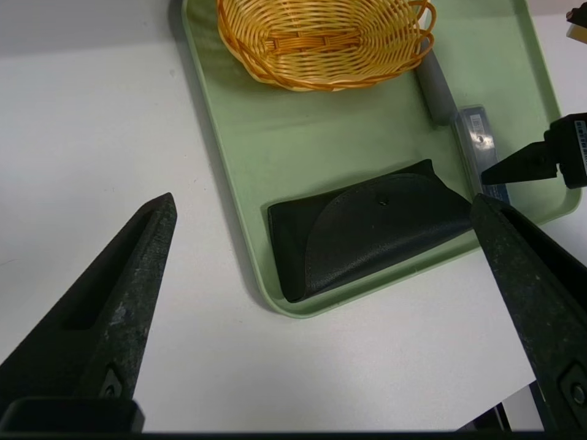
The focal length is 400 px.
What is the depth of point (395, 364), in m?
0.32
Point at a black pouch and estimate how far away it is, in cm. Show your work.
Location: (352, 230)
Endpoints: (357, 184), (382, 268)
Apparent size = √((382 - 357)² + (268 - 184)²) = 88 px
True size ≈ 6.5 cm
Depth = focal length × true size / apparent size = 400 × 6.5 / 88 = 29.5 cm
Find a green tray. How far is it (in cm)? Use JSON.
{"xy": [306, 143], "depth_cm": 31.9}
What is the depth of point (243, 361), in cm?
28.2
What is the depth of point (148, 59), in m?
0.28
